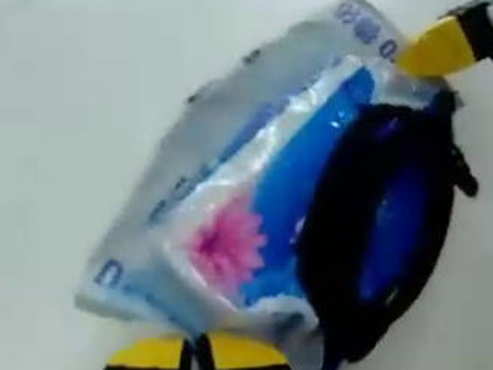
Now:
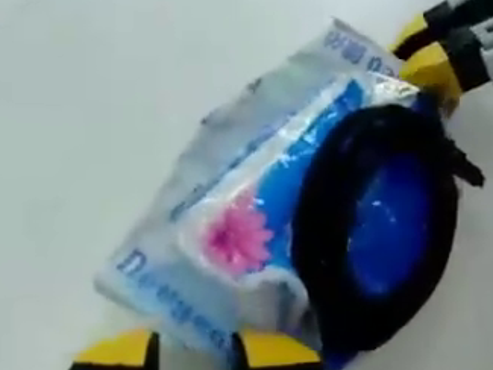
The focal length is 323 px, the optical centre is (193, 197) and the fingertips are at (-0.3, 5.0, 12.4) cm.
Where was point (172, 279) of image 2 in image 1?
[154, 288]
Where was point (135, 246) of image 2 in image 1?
[110, 255]
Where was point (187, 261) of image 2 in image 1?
[169, 271]
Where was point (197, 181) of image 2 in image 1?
[182, 173]
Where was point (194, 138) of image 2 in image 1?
[179, 121]
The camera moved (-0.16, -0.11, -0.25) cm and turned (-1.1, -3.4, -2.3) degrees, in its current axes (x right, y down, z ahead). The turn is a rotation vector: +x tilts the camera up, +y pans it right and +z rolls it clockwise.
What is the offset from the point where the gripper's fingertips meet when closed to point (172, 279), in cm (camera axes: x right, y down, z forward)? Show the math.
Match in image 1: (154, 288)
Lens distortion: small
With the camera's turn undone = (154, 288) rotated by (1.1, 3.4, 2.3) degrees = (170, 280)
Shift in x = 170 - 172 = -2 px, too small to triangulate
Estimated depth ~ 13.4 cm
Right of the camera = (x - centre x) * depth / focal length = (172 - 193) * 13.4 / 323 = -0.9 cm
Down from the camera = (y - centre y) * depth / focal length = (279 - 197) * 13.4 / 323 = 3.4 cm
Offset = (right, down, depth) - fingertips = (-0.9, 3.4, 13.4) - (-0.3, 5.0, 12.4) = (-0.6, -1.6, 1.0) cm
If I closed now, would that point be between the fingertips? maybe
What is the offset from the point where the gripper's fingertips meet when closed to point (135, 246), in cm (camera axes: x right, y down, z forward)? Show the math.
Match in image 1: (110, 255)
Lens distortion: small
With the camera's turn undone = (110, 255) rotated by (1.1, 3.4, 2.3) degrees = (128, 245)
Shift in x = 128 - 135 = -7 px, too small to triangulate
Estimated depth ~ 14.5 cm
Right of the camera = (x - centre x) * depth / focal length = (135 - 193) * 14.5 / 323 = -2.6 cm
Down from the camera = (y - centre y) * depth / focal length = (246 - 197) * 14.5 / 323 = 2.2 cm
Offset = (right, down, depth) - fingertips = (-2.6, 2.2, 14.5) - (-0.3, 5.0, 12.4) = (-2.3, -2.8, 2.1) cm
If I closed now, would that point be between the fingertips? no
